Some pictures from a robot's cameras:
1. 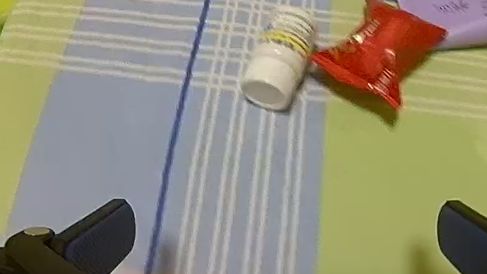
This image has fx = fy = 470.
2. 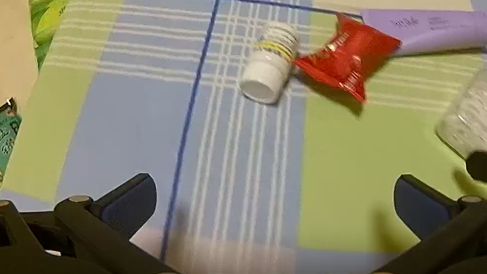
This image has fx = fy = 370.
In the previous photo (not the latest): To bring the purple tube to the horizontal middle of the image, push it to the left.
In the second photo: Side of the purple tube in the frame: right.
